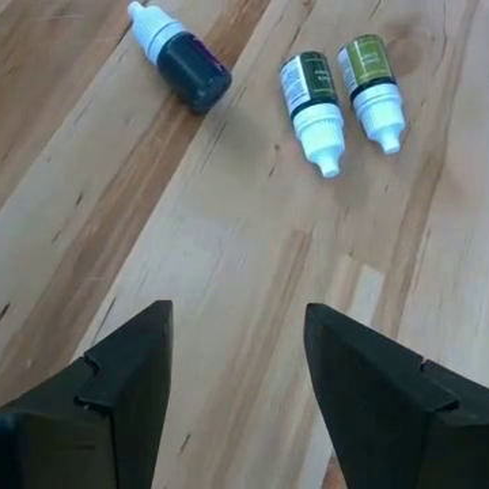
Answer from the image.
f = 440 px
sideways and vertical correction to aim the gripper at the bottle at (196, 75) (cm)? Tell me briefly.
Slide 1.5 centimeters to the left and 6.0 centimeters up.
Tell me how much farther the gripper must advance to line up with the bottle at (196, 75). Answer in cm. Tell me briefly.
7.8 centimeters from the fingertips.
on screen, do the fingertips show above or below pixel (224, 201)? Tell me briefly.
In the photo, the fingertips are below pixel (224, 201).
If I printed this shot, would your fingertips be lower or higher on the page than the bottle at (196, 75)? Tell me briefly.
In the shot, the fingertips appear lower than the bottle at (196, 75).
